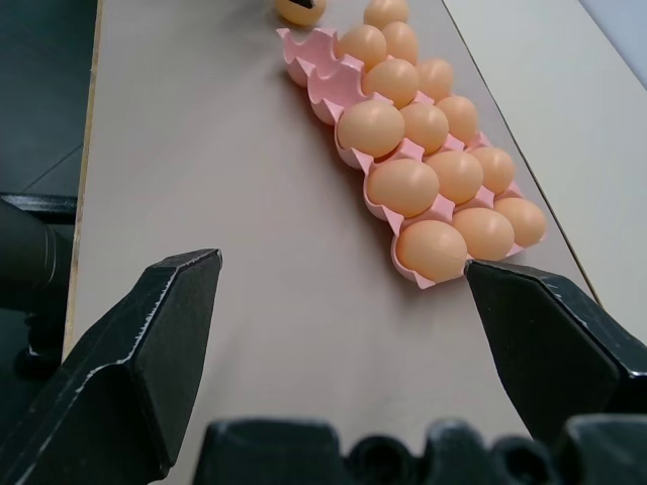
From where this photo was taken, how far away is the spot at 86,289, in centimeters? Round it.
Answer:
About 19 cm
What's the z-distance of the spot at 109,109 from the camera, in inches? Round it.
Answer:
About 10 in
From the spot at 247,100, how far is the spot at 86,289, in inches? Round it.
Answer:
About 7 in
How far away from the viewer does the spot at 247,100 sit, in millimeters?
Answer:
About 290 mm
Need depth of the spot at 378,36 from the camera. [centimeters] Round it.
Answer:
About 31 cm
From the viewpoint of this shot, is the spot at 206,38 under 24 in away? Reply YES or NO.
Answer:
YES
